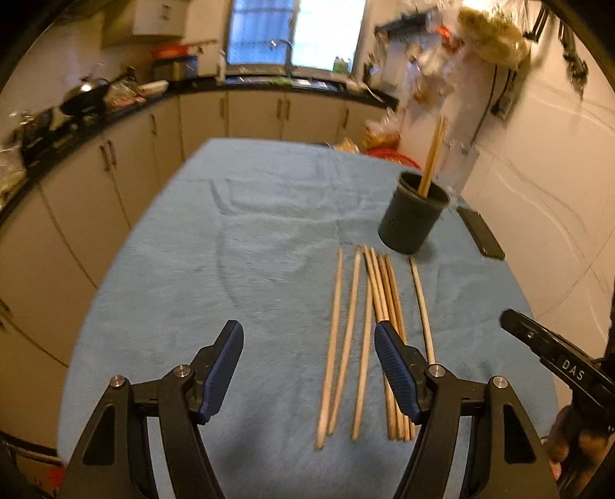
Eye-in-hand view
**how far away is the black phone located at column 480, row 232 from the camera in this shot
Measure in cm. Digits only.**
41.5

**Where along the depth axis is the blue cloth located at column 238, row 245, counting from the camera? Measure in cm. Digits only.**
29.0

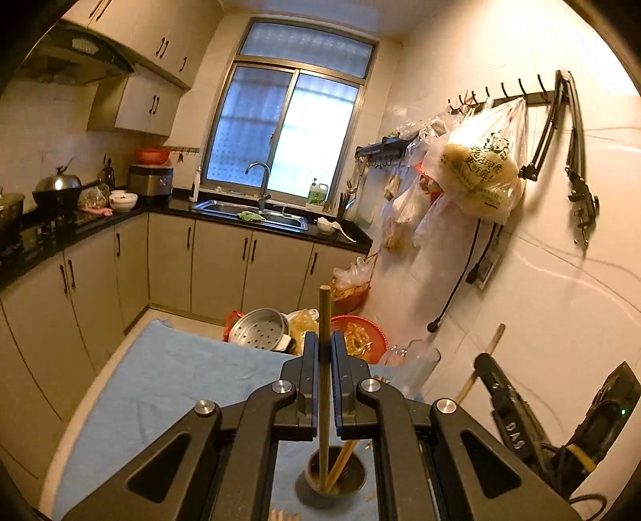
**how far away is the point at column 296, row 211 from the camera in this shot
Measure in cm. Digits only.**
186.2

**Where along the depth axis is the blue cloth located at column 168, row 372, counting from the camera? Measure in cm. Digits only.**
39.8

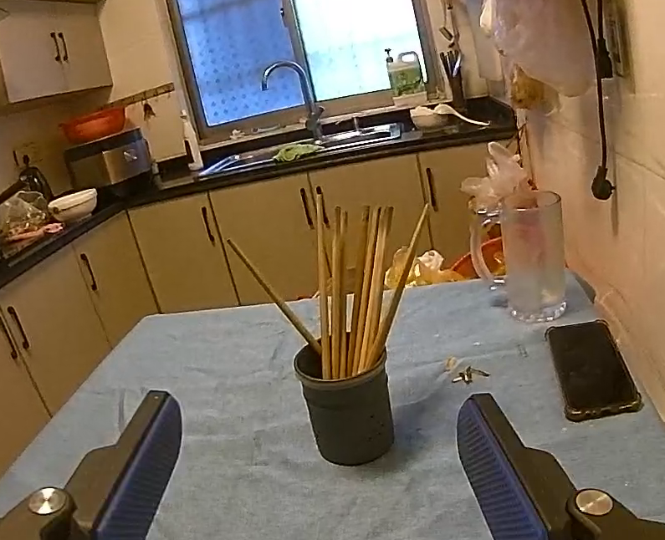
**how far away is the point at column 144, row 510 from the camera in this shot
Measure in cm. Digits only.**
9.6

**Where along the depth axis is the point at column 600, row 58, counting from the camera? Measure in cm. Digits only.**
63.5

